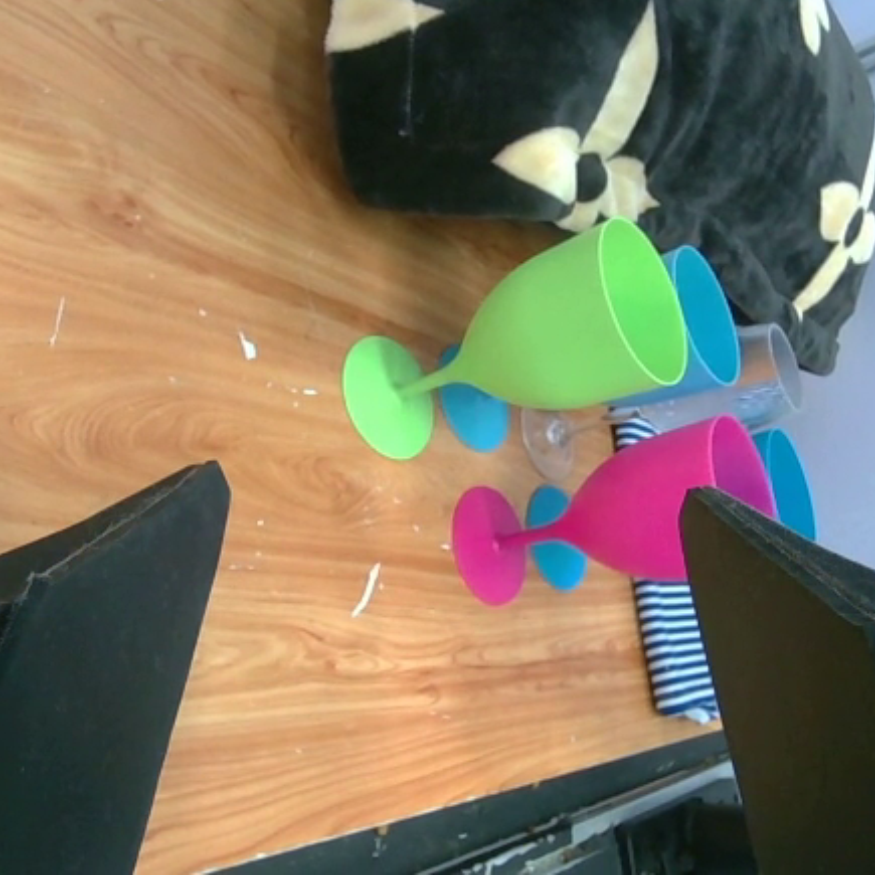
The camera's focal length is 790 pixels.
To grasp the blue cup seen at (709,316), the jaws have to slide right.
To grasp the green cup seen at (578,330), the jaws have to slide right.
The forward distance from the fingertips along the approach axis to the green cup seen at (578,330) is 16.3 centimetres.
